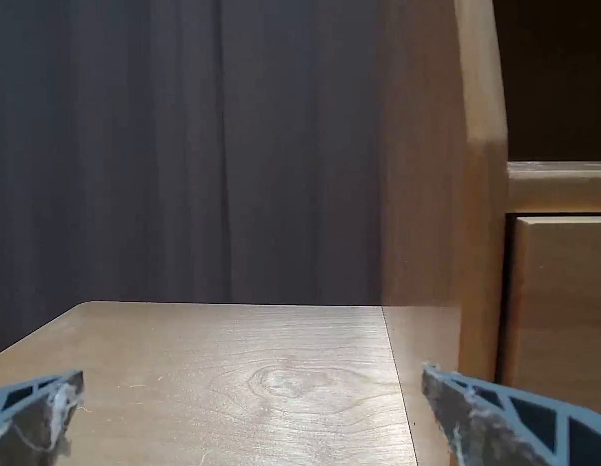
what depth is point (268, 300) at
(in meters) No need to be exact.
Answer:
1.10
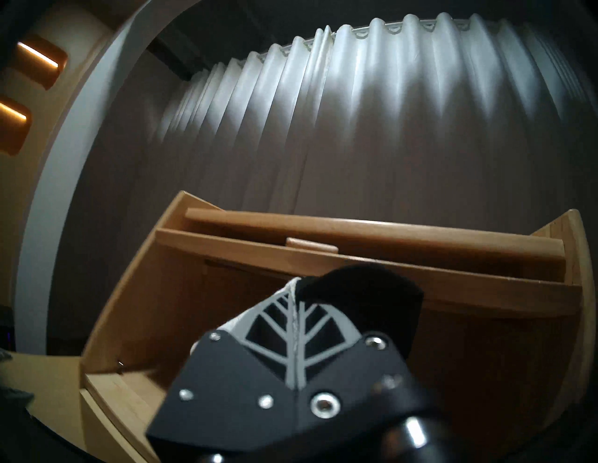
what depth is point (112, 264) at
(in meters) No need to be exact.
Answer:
1.79
